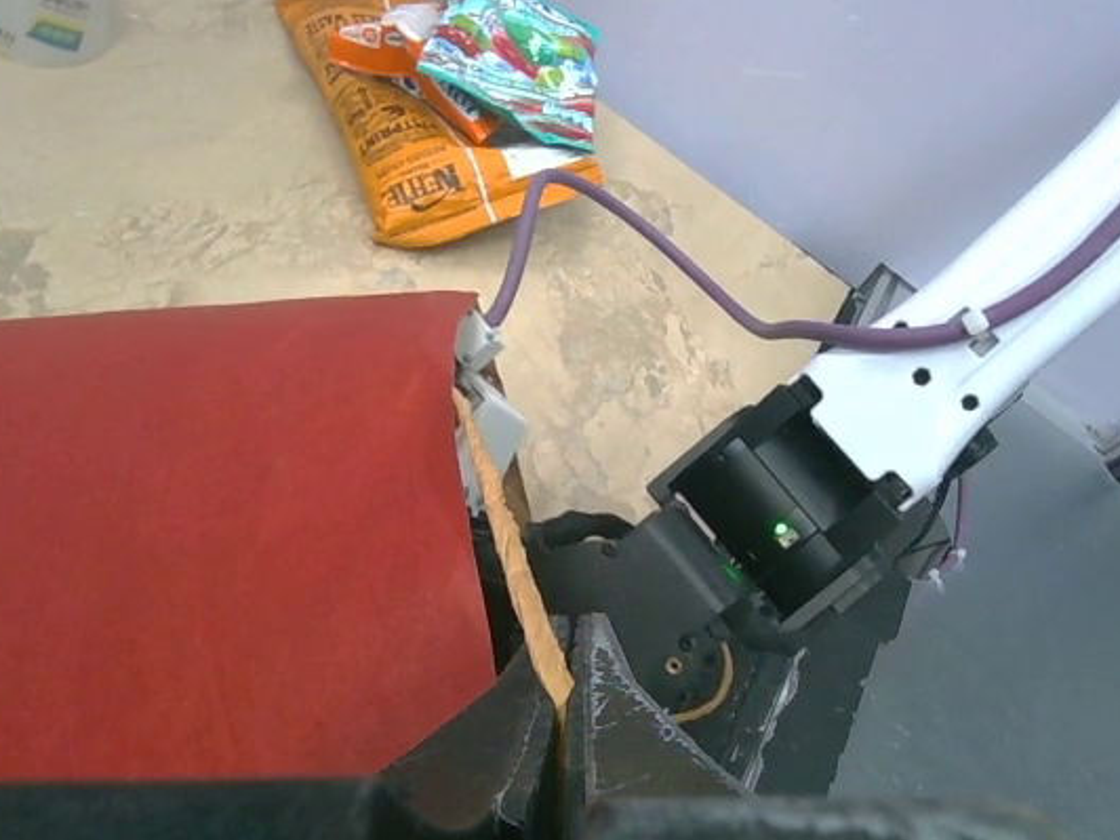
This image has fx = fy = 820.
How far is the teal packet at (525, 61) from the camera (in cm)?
56.4
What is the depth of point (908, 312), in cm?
28.4
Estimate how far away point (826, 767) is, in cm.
48.9
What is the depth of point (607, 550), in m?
0.243
